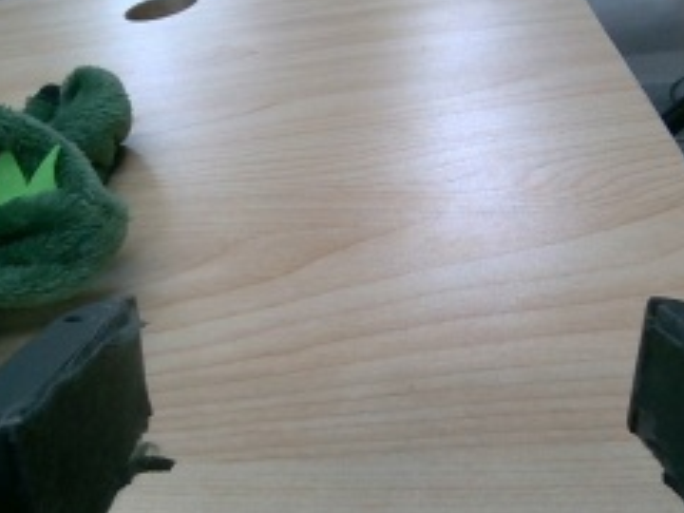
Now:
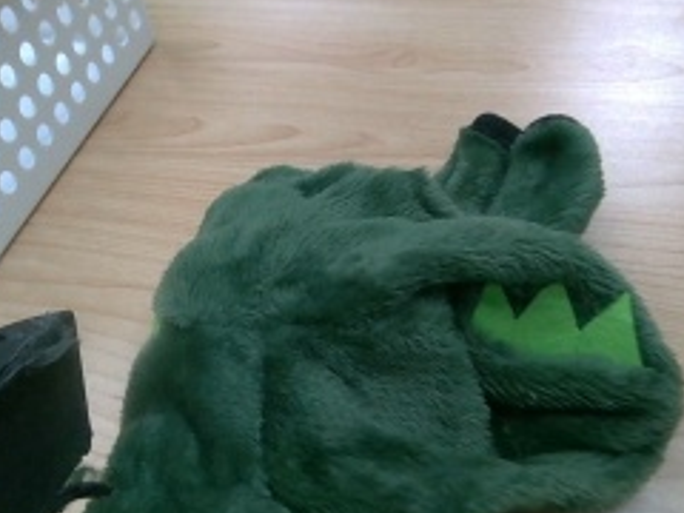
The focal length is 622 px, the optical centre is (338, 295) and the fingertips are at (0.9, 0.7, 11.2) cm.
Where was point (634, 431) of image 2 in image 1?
[47, 244]
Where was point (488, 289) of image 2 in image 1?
out of view
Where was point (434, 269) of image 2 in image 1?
out of view
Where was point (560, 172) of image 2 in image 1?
[75, 101]
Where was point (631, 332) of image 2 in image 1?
[52, 168]
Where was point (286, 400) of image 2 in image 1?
out of view
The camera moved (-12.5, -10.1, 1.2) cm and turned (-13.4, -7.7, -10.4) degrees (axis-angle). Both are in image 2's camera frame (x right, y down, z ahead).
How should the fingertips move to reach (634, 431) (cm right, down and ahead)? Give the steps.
Same point in image 1: (47, 244)
Lens distortion: small
Corrected for the turn = (47, 244) rotated by (13.4, 7.7, 10.4) degrees = (157, 53)
Shift in x = 157 - 634 = -477 px
Pixels from centre = 157 - 338 = -181 px
Depth = (focal length × move right - pixels from centre × move ahead) / shift = (622 × (-12.5) - (-181) × 1.2) / (-477) = (-7775 - (-217.2)) / (-477) = -7557.8 / (-477) = 15.8 cm
Right of the camera = (x - centre x) × depth / focal length = (634 - 338) × 15.8 / 622 = 7.5 cm
Down from the camera = (y - centre y) × depth / focal length = (431 - 295) × 15.8 / 622 = 3.5 cm
Offset = (right, down, depth) - fingertips = (7.5, 3.5, 15.8) - (0.9, 0.7, 11.2) = (6.6, 2.8, 4.6) cm
Between the fingers? no
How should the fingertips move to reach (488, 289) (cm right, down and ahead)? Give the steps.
Same point in image 1: out of view, so can't triangulate
Depth ≈ 17.1 cm
Right of the camera = (x - centre x) × depth / focal length = (488 - 338) × 17.1 / 622 = 4.1 cm
Down from the camera = (y - centre y) × depth / focal length = (289 - 295) × 17.1 / 622 = -0.2 cm
Offset = (right, down, depth) - fingertips = (4.1, -0.2, 17.1) - (0.9, 0.7, 11.2) = (3.2, -0.9, 5.9) cm
Between the fingers? no
